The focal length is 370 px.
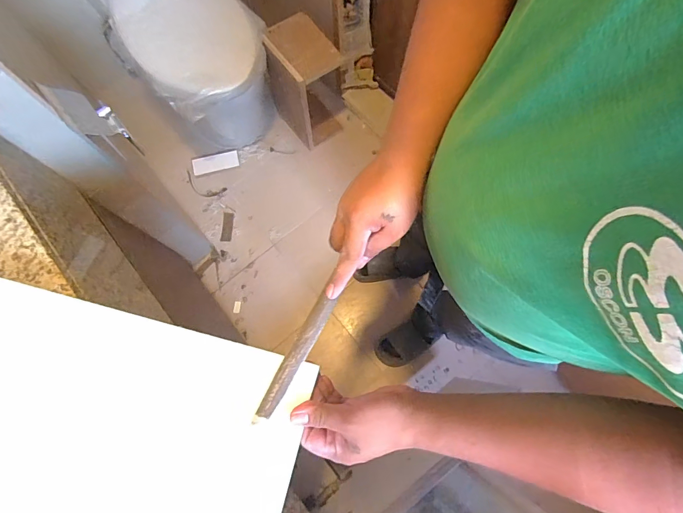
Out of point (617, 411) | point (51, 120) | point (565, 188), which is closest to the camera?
point (565, 188)

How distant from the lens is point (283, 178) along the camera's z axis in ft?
4.91

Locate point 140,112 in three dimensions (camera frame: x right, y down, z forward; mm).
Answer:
(-834, -598, 1537)

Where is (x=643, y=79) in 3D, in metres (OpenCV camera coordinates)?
(0.131, -0.077, 0.161)

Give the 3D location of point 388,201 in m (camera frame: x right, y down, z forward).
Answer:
(0.047, -0.055, 0.371)

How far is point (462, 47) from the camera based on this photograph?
33.4 cm

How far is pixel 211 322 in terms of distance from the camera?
1295 mm

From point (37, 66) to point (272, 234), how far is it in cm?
97.7

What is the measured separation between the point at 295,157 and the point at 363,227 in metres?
1.21

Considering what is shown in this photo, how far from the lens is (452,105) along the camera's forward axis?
349mm

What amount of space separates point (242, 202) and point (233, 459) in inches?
46.70

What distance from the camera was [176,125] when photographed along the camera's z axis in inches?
59.81

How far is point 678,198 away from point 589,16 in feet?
0.30

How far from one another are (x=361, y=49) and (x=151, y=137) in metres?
0.91

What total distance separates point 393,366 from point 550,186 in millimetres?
1104

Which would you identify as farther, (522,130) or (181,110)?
(181,110)

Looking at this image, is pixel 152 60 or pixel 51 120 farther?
pixel 152 60

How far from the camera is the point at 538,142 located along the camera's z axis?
0.22 m

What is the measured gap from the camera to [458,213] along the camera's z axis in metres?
0.31

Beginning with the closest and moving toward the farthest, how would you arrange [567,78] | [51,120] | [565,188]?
1. [567,78]
2. [565,188]
3. [51,120]

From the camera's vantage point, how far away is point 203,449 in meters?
0.39

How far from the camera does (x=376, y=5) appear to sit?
1.19 meters
